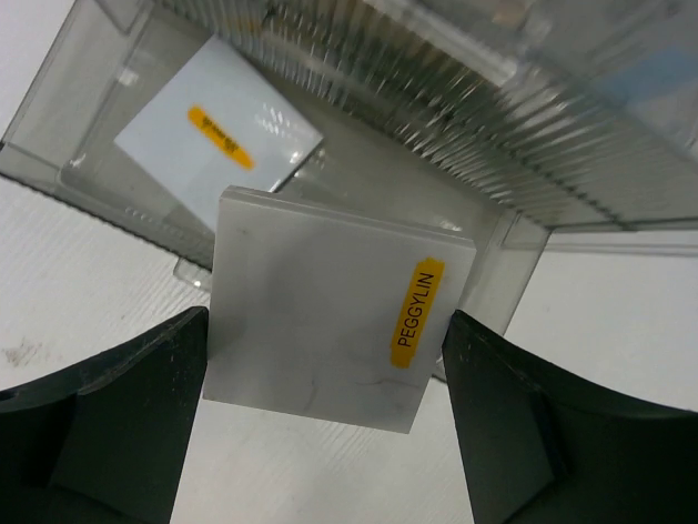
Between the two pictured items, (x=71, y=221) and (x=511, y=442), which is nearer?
(x=511, y=442)

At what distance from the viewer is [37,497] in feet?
0.22

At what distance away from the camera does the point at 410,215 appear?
0.838ft

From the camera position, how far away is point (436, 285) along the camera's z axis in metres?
0.13

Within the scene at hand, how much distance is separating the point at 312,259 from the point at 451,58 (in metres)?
0.07

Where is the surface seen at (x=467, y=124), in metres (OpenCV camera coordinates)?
(0.039, -0.046, 0.145)

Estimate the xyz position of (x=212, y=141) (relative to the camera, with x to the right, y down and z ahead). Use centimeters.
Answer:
(-7.5, -6.6, 23.7)

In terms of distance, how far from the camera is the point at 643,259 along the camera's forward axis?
282 millimetres

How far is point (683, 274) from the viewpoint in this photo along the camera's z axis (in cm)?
28.7

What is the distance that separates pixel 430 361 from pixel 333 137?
0.500 feet

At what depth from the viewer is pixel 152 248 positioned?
0.23 m

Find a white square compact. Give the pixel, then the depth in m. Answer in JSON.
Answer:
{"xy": [331, 312], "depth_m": 0.134}

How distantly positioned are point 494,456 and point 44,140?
0.836 feet

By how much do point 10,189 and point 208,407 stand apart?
15.6cm

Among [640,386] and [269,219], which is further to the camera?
[640,386]

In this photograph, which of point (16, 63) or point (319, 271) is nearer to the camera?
point (319, 271)

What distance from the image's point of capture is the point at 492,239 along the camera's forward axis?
264 millimetres

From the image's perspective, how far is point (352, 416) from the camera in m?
0.15
